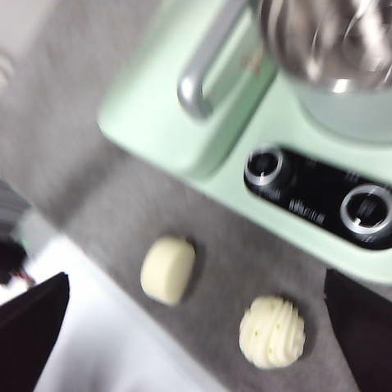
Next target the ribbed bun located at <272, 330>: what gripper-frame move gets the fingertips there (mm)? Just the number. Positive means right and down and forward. 60, 138, 134
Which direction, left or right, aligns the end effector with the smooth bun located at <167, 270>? left
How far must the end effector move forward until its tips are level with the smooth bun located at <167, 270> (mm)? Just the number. 204
